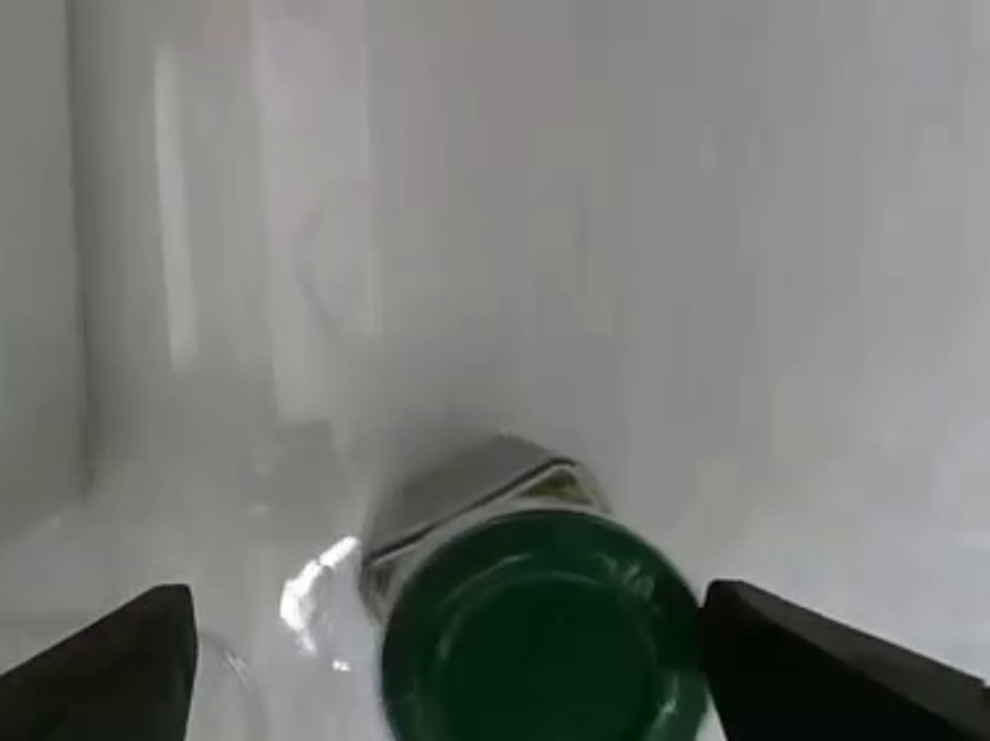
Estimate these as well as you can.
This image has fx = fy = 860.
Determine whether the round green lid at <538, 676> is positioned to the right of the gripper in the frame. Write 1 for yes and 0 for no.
1
